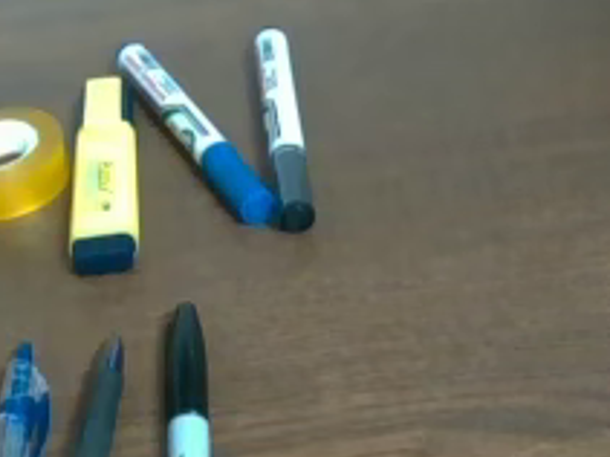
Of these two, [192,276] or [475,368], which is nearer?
[475,368]

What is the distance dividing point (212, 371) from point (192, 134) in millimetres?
119

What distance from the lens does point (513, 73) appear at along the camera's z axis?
0.44 meters

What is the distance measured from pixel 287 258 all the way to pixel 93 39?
201mm

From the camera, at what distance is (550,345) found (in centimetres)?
31.4

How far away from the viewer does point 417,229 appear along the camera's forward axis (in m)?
0.36

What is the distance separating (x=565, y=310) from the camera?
1.068ft

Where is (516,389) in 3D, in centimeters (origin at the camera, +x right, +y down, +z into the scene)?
(6.6, 5.1, 30.0)

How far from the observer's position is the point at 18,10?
51.1 cm

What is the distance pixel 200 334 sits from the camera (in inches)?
12.21

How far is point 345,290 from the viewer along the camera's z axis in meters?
0.34

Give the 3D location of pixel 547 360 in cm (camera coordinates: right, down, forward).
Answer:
(7.7, 4.2, 30.8)

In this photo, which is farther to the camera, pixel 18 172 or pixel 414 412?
pixel 18 172

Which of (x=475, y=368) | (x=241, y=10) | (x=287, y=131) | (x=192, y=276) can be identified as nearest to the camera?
(x=475, y=368)

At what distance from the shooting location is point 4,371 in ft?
1.01

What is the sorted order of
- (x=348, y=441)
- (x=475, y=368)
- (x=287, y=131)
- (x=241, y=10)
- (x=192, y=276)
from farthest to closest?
(x=241, y=10), (x=287, y=131), (x=192, y=276), (x=475, y=368), (x=348, y=441)

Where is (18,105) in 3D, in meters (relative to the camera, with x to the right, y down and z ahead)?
(-0.135, -0.058, 0.434)

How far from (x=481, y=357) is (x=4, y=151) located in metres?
0.21

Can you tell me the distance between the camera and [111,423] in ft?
0.95

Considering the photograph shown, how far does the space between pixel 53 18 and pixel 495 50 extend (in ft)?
0.76

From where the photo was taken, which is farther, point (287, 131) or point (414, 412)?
point (287, 131)

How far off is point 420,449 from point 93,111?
207mm

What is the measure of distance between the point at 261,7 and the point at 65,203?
0.18 metres
